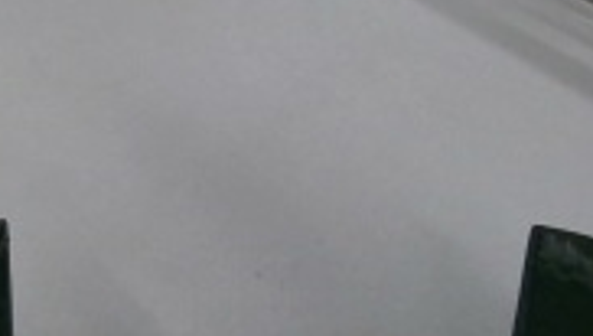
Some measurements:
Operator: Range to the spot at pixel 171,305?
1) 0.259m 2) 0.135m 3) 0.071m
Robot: 2
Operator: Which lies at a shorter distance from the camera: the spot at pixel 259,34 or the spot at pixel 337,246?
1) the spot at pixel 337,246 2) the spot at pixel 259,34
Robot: 1
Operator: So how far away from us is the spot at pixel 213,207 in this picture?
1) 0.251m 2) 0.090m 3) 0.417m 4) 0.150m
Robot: 4
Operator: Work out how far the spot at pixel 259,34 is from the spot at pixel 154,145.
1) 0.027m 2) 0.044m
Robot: 2
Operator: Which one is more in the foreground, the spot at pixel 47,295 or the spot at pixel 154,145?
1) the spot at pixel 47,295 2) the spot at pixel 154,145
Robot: 1
